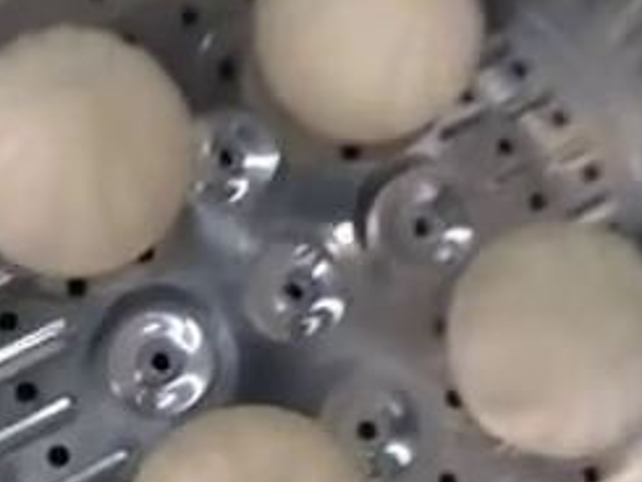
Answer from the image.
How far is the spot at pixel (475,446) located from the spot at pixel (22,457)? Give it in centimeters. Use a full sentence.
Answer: The distance from the spot at pixel (475,446) to the spot at pixel (22,457) is 14.8cm.
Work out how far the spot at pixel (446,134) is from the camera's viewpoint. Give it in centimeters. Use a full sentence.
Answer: The z-distance from the camera to the spot at pixel (446,134) is 31.4cm.
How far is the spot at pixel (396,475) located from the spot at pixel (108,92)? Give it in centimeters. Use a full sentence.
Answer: The distance separating the spot at pixel (396,475) and the spot at pixel (108,92) is roughly 15.1cm.
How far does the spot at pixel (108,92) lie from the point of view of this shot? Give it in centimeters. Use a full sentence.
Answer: The spot at pixel (108,92) is at a depth of 24.7cm.
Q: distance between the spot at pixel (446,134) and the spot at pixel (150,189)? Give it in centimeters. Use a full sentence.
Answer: The spot at pixel (446,134) and the spot at pixel (150,189) sit about 11.4cm from each other.
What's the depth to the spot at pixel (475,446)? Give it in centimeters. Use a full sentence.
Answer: The distance between the lens and the spot at pixel (475,446) is 28.7cm.
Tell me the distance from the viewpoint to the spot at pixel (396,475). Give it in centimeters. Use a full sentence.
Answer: The range from the camera to the spot at pixel (396,475) is 28.0cm.
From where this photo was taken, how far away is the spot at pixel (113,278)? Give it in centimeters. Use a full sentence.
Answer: The spot at pixel (113,278) appears at a camera distance of 27.5cm.
